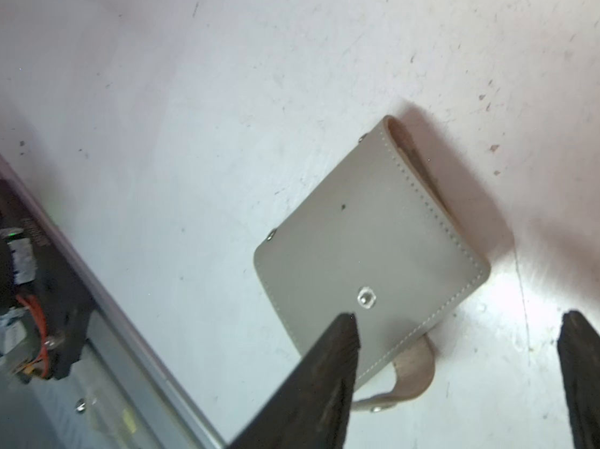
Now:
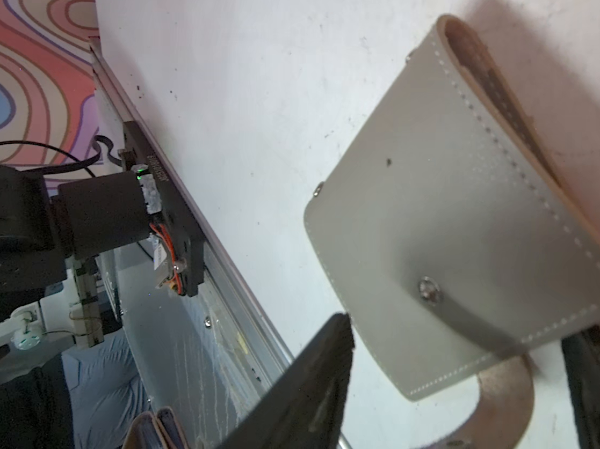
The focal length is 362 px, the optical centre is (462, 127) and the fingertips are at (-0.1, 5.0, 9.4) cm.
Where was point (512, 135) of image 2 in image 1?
[425, 187]
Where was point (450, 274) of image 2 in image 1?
[382, 284]
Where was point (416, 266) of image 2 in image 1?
[358, 283]
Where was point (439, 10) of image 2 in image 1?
[381, 110]
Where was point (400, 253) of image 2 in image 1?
[346, 275]
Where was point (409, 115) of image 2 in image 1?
[362, 175]
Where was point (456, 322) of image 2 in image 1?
[383, 319]
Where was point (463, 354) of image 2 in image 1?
[386, 343]
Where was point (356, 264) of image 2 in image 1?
[304, 290]
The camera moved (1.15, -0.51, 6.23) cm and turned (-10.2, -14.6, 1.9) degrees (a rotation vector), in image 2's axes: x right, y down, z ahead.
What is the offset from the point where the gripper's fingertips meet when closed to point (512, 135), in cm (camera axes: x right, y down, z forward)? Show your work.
In image 1: (425, 187)
Lens distortion: small, but non-square pixels can throw off triangulation
Depth by eye ≈ 7.9 cm
Right of the camera = (x − centre x) × depth ÷ focal length = (512 − 462) × 7.9 ÷ 362 = 1.1 cm
Down from the camera = (y − centre y) × depth ÷ focal length = (135 − 127) × 7.9 ÷ 362 = 0.2 cm
From the fingertips = (right, down, depth) − fingertips = (1.1, 0.2, 7.9) − (-0.1, 5.0, 9.4) = (1.2, -4.8, -1.5) cm
Would closing now pinch that exact spot? no
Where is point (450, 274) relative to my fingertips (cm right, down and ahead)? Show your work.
In image 1: (382, 284)
Lens distortion: small, but non-square pixels can throw off triangulation
Depth by eye ≈ 9.6 cm
Right of the camera ≈ -0.3 cm
Down from the camera ≈ 3.7 cm
From the fingertips = (right, down, depth) − fingertips = (-0.3, 3.7, 9.6) − (-0.1, 5.0, 9.4) = (-0.2, -1.3, 0.2) cm
Would closing now pinch that exact spot? maybe
